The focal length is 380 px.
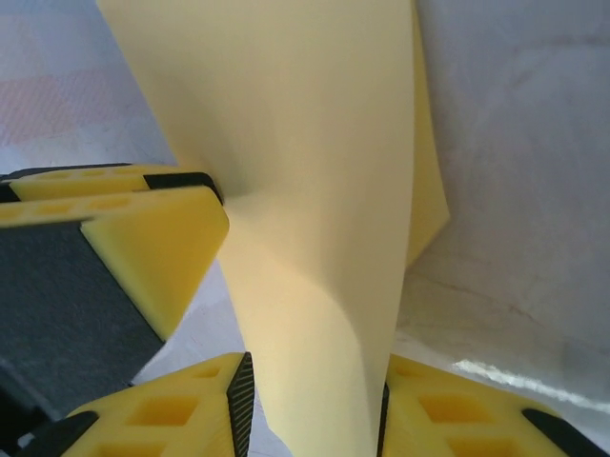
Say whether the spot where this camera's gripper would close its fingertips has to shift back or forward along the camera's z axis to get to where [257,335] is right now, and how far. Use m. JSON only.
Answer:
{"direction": "forward", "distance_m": 0.062}

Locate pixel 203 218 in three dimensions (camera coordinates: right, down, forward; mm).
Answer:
(-27, -3, 105)

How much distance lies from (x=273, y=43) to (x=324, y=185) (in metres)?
0.04

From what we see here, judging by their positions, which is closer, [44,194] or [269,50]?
[269,50]

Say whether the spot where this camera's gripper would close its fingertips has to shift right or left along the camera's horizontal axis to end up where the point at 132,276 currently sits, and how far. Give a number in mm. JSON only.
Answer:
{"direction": "left", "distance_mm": 40}

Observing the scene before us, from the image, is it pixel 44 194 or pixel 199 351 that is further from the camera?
pixel 199 351

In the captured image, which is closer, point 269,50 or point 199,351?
point 269,50

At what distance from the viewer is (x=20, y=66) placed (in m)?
0.21

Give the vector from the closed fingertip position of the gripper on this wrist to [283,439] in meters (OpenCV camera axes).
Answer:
(-0.010, 0.065, 0.085)

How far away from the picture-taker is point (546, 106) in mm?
60

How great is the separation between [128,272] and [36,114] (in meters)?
0.20

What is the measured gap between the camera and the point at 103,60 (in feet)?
0.48

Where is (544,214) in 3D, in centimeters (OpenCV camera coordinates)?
(4.4, -0.3, 6.7)

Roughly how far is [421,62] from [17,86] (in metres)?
0.25

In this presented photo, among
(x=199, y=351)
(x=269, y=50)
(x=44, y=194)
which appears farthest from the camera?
(x=199, y=351)

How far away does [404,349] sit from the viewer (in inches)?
4.19

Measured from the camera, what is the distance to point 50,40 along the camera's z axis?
0.553 ft

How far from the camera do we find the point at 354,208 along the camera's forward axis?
9.4 centimetres

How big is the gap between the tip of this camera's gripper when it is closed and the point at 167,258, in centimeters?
4.5

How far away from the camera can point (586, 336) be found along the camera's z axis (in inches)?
2.83

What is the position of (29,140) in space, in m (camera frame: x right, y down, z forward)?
(-0.189, -0.062, 0.258)

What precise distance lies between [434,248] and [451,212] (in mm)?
10

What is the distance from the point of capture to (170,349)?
25.2cm

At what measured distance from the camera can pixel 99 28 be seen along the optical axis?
0.14 meters

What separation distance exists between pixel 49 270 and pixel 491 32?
97 mm

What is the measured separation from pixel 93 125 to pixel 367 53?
0.15 meters

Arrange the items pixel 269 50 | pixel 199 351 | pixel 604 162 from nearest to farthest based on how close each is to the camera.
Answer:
pixel 604 162
pixel 269 50
pixel 199 351
